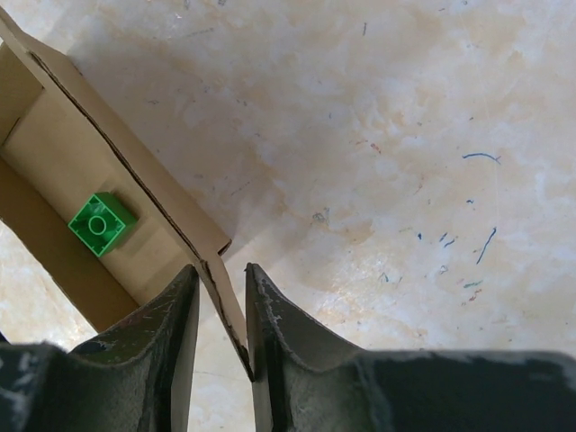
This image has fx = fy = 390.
**Suppose a robot drags the small green cube at (103, 220) a little to the left. Relative to the image, is that toward the centre or away from the centre?**
away from the centre

**Suppose the arm on whichever side of the frame is closer handles the small green cube at (103, 220). Is that the left-side arm?**
yes

**To keep the box at (40, 146) in view, which half of the photo should you cover, the left or right?**
right

